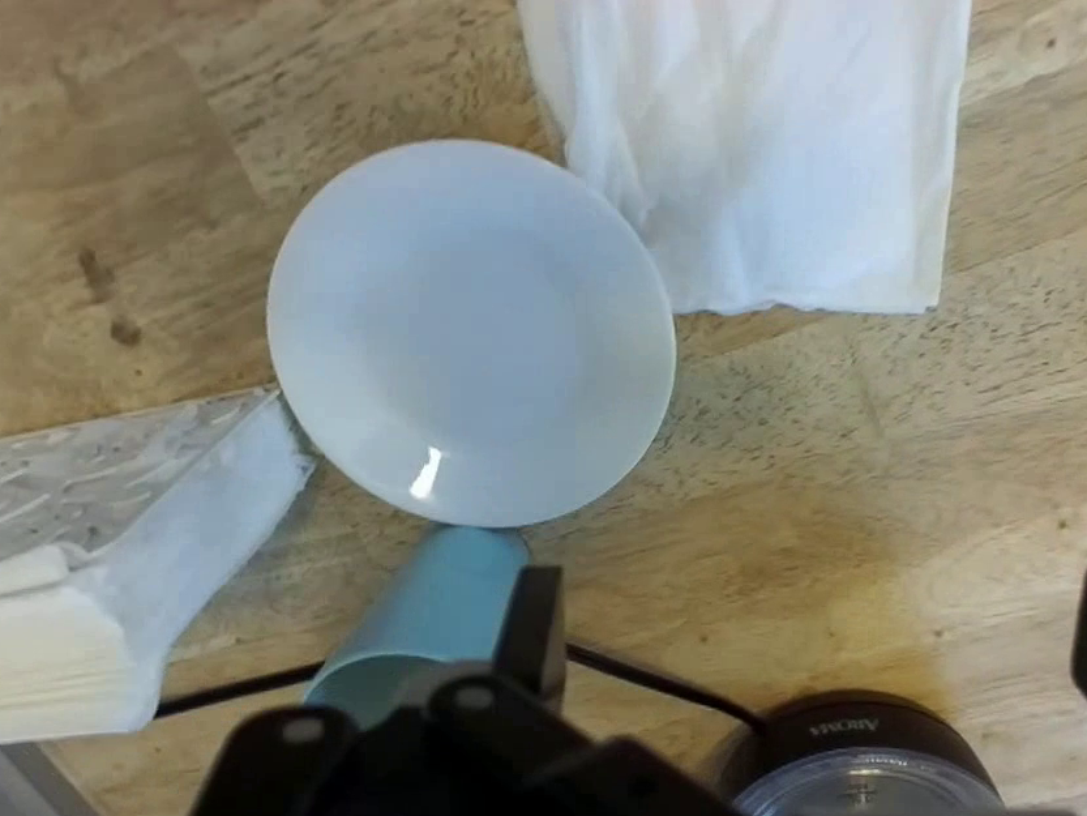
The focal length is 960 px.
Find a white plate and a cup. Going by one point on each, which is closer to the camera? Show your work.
White plate: at (473, 333), depth ≈ 40.2 cm
Cup: at (433, 607), depth ≈ 35.9 cm
Compare the depths: 35.9 < 40.2
Answer: cup
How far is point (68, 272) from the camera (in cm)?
39.9
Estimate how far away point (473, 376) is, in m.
0.412
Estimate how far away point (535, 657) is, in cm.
12.6
